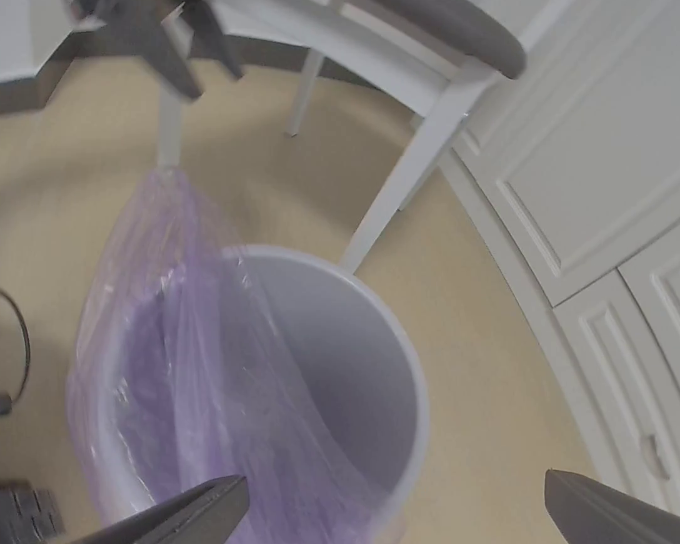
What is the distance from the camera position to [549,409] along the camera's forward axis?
57.8 cm

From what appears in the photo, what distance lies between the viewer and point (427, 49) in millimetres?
235

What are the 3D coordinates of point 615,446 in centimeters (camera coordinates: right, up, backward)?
(59.2, -36.8, -48.1)

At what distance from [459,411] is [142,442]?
0.50 meters

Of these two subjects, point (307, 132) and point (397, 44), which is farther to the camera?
point (307, 132)

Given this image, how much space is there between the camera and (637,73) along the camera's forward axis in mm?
428

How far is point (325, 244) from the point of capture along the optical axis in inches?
24.54

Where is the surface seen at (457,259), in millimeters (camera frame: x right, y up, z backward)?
(283, 34, -751)

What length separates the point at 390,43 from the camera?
248 mm

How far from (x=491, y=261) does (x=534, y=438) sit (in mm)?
465

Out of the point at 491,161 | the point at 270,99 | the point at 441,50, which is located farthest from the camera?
the point at 270,99

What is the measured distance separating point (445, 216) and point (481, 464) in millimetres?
615

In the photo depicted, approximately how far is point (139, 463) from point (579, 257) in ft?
2.54

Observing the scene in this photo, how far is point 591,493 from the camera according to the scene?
5.4 centimetres

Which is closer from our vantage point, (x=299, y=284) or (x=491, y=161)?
(x=299, y=284)

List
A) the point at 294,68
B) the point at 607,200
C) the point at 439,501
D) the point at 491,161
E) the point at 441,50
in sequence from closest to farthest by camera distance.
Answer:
the point at 441,50
the point at 439,501
the point at 607,200
the point at 491,161
the point at 294,68

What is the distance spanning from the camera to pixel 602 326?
53.3 cm

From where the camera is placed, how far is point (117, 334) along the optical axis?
18.2 centimetres

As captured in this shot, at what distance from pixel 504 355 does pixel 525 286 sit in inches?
8.06

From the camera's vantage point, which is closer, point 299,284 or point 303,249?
point 299,284

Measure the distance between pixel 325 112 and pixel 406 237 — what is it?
1.596 ft

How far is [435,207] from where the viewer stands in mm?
846

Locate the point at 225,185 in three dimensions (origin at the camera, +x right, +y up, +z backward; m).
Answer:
(-0.225, 0.170, -0.627)
